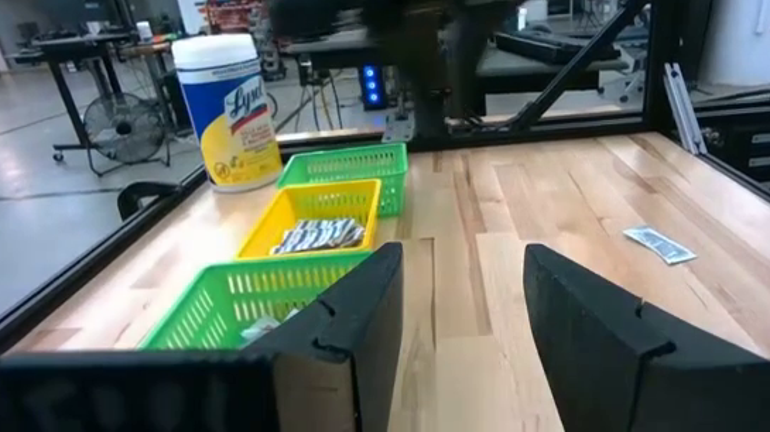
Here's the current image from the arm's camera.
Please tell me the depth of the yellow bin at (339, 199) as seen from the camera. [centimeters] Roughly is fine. It's 57 cm away.
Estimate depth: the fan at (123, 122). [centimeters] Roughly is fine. 342 cm, roughly.
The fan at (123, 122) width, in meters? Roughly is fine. Somewhere near 0.54 m.
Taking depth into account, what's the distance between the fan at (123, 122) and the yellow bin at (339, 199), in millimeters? approx 3611 mm
